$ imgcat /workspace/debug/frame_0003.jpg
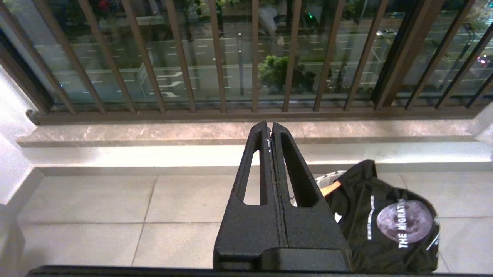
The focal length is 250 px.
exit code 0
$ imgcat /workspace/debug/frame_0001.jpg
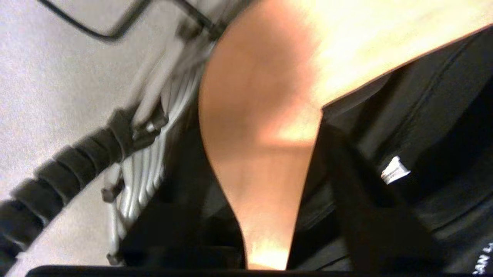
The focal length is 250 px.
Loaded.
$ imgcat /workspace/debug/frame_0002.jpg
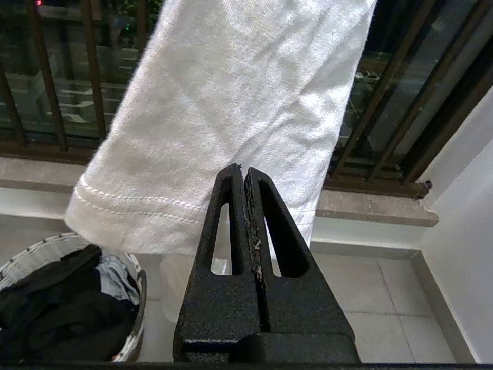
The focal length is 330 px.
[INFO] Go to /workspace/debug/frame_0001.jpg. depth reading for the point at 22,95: 37.0 cm
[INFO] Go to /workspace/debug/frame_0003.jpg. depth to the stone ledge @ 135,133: 102.4 cm
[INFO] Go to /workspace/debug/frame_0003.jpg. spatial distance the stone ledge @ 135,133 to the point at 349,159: 94.3 cm
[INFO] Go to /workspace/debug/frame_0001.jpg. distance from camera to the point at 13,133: 38.7 cm
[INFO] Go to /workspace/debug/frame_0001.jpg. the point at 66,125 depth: 39.8 cm
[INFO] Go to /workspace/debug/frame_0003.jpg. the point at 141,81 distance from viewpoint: 94.7 cm
